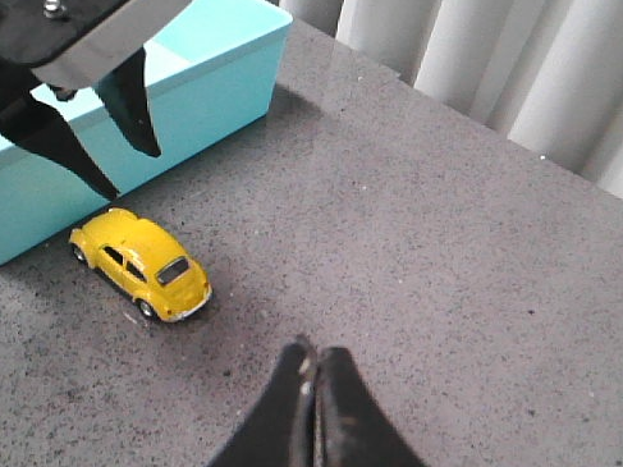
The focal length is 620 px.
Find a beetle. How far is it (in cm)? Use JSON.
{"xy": [141, 262], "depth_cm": 40.8}
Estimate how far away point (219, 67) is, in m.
0.496
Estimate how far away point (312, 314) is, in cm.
44.8
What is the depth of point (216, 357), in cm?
40.9
